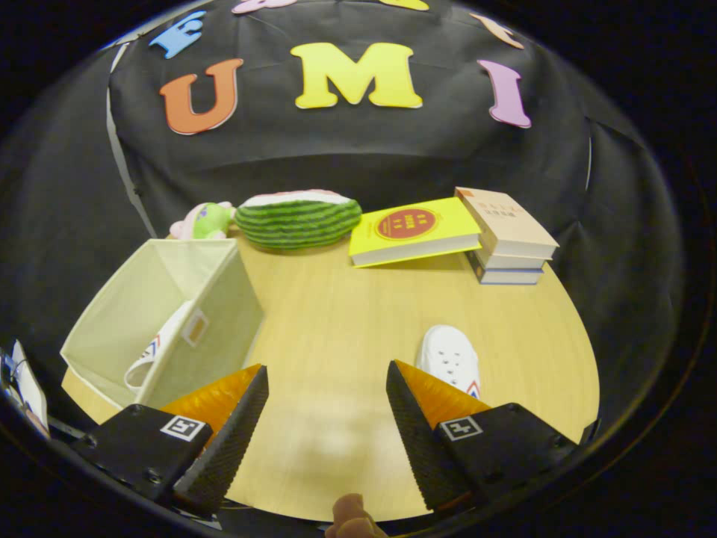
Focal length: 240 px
Which way, left or right in the camera view, would the plush toy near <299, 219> need to slide to close the horizontal gap with the white shoe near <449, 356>?
Right.
Which half of the photo could be discarded by mistake without losing the part of the fabric storage box near <176, 271>, right or left?
Right.
If a cursor that belongs on the white shoe sat on the plush toy instead, which way would it be off, left or right?
Left.
If a function returns true when its first argument is farther from the camera, does `check(the white shoe, the yellow book)` return true?
No.
